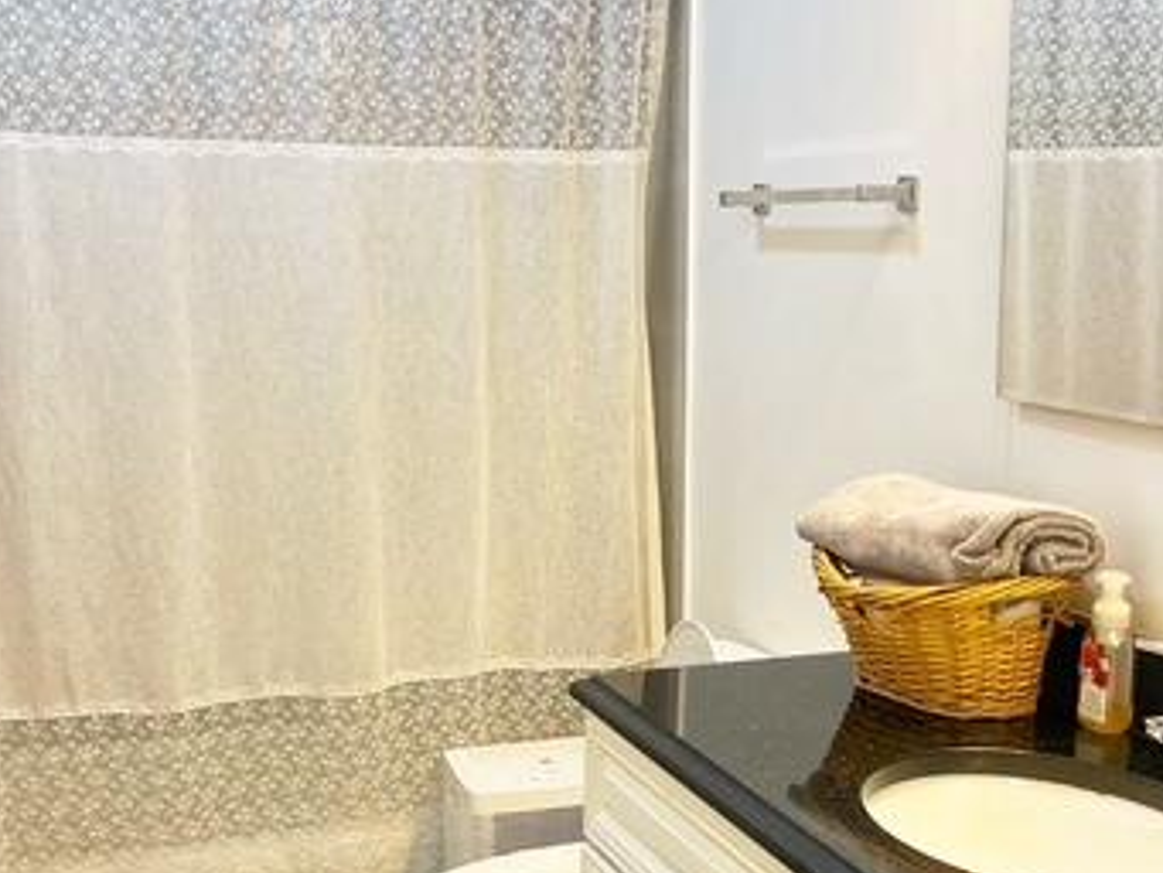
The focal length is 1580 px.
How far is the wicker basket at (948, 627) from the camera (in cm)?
177.9
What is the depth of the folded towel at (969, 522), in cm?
178.8
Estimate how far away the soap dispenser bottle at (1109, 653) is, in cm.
174.1
